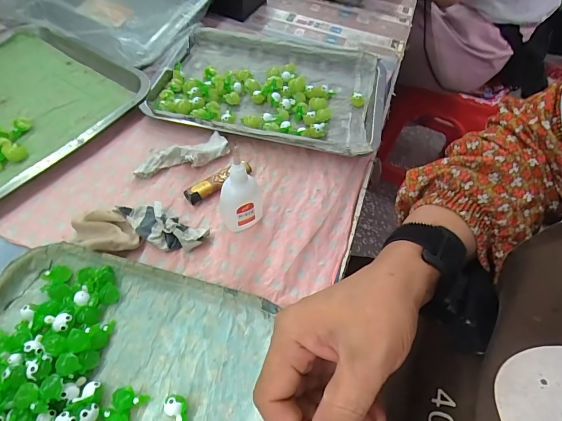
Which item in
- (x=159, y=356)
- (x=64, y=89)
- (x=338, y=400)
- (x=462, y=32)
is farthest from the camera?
(x=462, y=32)

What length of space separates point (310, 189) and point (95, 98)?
313mm

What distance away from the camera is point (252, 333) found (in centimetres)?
30.4

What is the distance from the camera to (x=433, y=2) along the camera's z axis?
0.787 m

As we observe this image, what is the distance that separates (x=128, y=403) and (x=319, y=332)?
16.6 centimetres

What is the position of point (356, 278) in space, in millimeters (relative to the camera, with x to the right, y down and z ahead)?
(50, 45, 230)

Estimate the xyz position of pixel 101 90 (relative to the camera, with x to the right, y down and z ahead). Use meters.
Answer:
(-0.244, -0.164, 0.474)

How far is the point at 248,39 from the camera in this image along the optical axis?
52.8cm

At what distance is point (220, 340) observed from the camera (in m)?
0.301

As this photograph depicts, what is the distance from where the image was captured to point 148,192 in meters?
0.393

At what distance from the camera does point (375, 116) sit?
449mm

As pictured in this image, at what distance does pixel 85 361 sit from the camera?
10.86 inches

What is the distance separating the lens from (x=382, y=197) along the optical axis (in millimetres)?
1282

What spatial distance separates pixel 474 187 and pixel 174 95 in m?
0.364

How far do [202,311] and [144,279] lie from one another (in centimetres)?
6.1

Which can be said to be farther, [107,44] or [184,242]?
[107,44]

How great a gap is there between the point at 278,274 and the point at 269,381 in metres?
0.147

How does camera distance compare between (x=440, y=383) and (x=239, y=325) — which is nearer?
(x=440, y=383)

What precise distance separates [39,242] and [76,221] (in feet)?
0.143

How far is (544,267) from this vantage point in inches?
8.00

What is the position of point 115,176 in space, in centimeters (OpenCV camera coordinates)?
(-19.2, -4.0, 40.5)

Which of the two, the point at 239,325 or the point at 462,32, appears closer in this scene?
the point at 239,325

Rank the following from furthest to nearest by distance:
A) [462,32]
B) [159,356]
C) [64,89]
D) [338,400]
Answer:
[462,32], [64,89], [159,356], [338,400]
